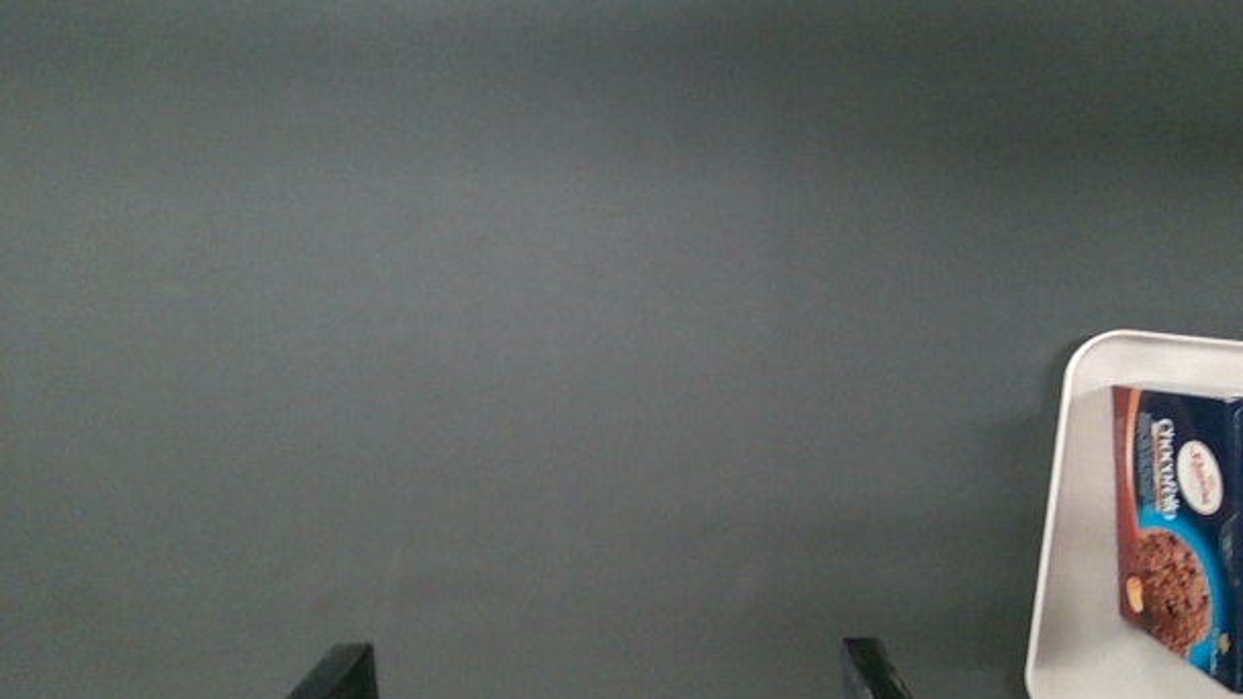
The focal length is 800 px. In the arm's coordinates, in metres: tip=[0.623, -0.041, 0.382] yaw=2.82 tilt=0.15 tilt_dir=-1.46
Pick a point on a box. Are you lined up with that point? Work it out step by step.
Box: pixel (1211, 467)
Spot straight below the gripper: (674, 446)
Offset right in the image ≈ 0.289 m
Offset up in the image ≈ -0.001 m
Image right, in the arm's axes = (cos(yaw), sin(yaw)) = (cos(2.82), sin(2.82)) = (-0.949, 0.316)
Image up, in the arm's axes = (-sin(yaw), cos(yaw)) = (-0.316, -0.949)
Move = offset right × image right + offset up × image up = 0.289 × (-0.949, 0.316) + (-0.001) × (-0.316, -0.949) = (-0.274, 0.092) m
Target = tip + move = (0.623, -0.041) + (-0.274, 0.092) = (0.349, 0.051) m
Length of the move = √((-0.274)² + 0.092²) = 0.289 m
Lined up (within 0.02 m)? 0.289 ≥ 0.02, so no
